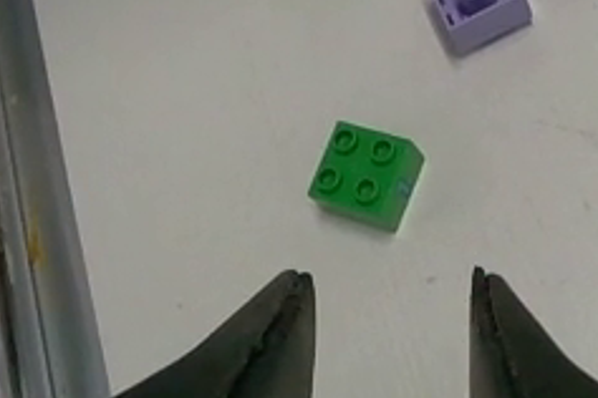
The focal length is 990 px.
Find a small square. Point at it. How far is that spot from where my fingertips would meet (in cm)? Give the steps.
Where the fingertips would meet: pixel (390, 296), depth ≈ 14.9 cm
Small square: pixel (367, 177), depth ≈ 36.1 cm
Forward = object depth − fingertip depth = 36.1 − 14.9 = 21.2 cm
Right of the fingertips ≈ -1.7 cm
Down from the fingertips ≈ -2.0 cm
Distance = √(forward² + right² + down²) = √(21.2² + (-1.7)² + (-2.0)²) = 21.4 cm
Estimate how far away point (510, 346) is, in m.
0.112
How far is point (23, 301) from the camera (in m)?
0.412
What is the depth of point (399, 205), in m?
0.369
